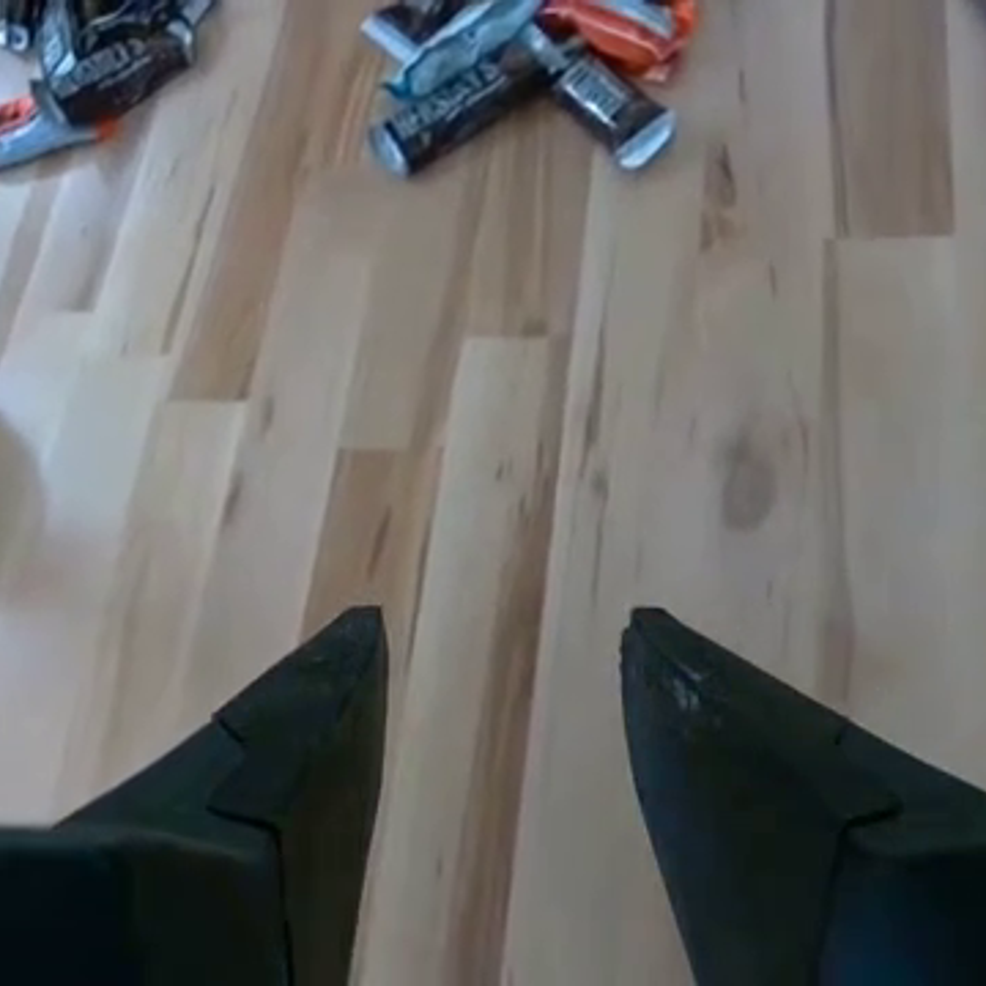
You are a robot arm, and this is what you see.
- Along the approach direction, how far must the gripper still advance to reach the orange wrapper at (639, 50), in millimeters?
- Around 310 mm forward.
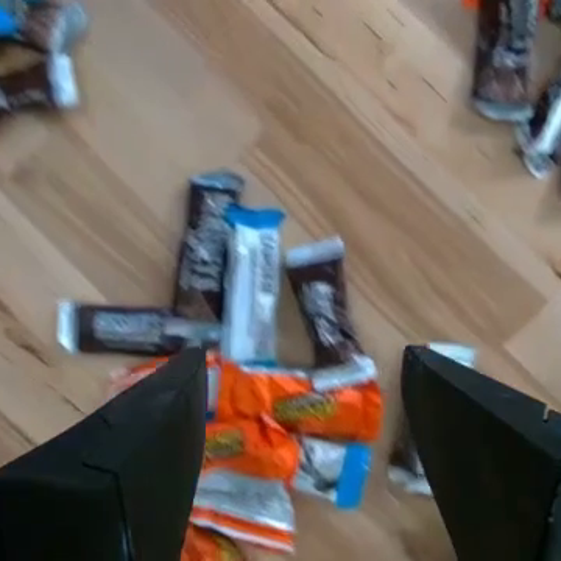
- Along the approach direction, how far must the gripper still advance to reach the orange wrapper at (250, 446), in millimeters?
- Around 105 mm forward.
